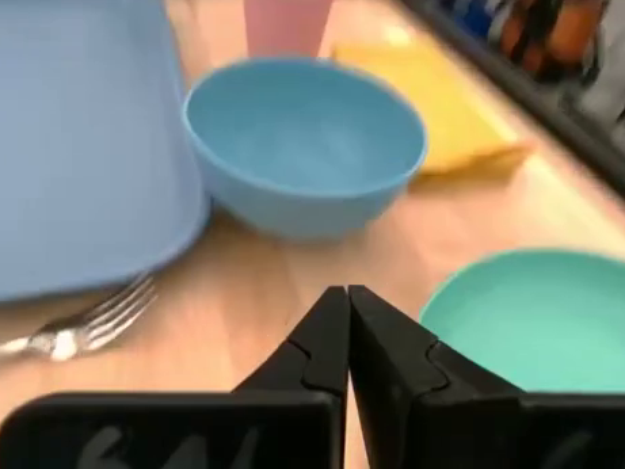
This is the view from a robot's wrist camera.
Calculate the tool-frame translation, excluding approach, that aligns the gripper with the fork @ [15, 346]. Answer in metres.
left 0.153 m, down 0.076 m
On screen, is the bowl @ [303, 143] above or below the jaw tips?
above
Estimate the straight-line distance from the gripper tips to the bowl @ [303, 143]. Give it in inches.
around 9.1 in
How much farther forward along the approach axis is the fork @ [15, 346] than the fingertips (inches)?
around 3.4 in
